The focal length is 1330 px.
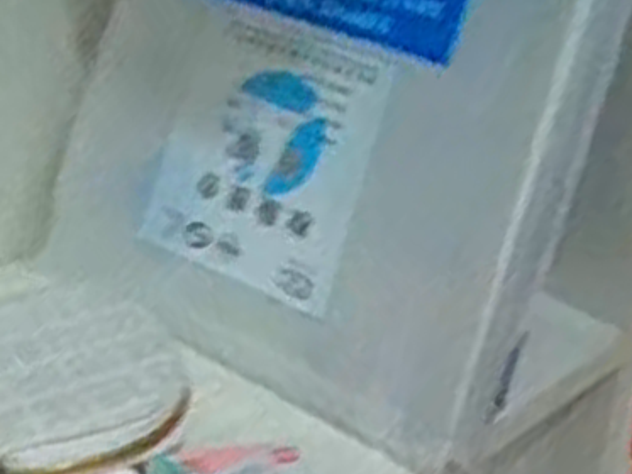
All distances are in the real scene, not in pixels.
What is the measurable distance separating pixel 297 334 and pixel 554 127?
0.131 metres

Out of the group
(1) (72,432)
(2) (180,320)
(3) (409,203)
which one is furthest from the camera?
(2) (180,320)

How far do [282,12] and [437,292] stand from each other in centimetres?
12.8

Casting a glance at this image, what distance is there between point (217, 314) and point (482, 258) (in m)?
0.120

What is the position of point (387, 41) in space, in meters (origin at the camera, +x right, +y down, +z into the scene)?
(0.026, -0.072, 0.492)

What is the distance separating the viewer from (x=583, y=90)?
0.461 meters

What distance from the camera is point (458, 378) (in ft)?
1.584

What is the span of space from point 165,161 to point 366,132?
96 millimetres

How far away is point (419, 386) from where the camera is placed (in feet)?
1.609

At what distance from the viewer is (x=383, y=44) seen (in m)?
0.494

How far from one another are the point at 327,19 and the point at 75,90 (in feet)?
0.395

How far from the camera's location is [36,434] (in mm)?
439

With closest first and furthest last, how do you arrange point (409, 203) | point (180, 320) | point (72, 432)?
point (72, 432), point (409, 203), point (180, 320)

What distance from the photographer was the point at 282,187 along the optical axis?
0.524m

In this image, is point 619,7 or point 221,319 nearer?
point 619,7

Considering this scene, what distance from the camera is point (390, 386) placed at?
1.631 ft

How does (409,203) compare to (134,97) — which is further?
(134,97)

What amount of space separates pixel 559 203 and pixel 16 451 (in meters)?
0.208

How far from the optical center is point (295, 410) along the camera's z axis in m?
0.520

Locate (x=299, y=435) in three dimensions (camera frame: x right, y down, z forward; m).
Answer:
(-0.007, 0.077, 0.517)

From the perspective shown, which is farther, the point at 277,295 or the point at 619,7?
the point at 277,295

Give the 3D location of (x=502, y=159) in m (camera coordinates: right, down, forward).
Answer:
(0.064, -0.027, 0.464)

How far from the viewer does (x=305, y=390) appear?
518 millimetres
